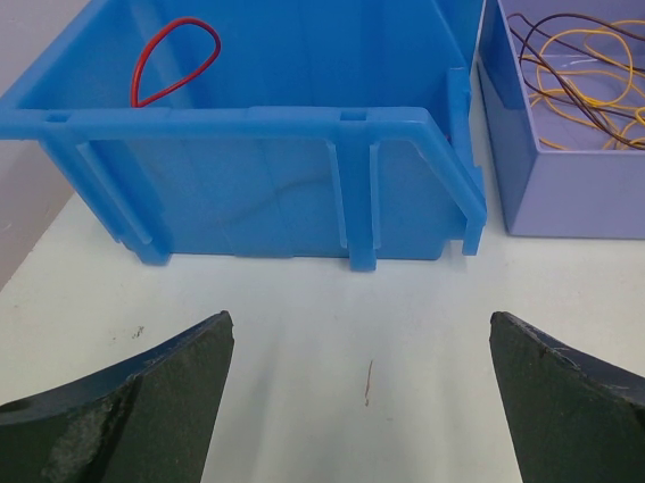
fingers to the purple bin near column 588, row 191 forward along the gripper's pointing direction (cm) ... 12
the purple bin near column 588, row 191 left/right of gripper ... right
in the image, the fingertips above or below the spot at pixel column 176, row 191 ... below
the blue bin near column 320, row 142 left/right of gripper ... left
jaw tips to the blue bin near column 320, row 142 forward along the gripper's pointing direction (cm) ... 9
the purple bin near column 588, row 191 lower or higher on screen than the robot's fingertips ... higher
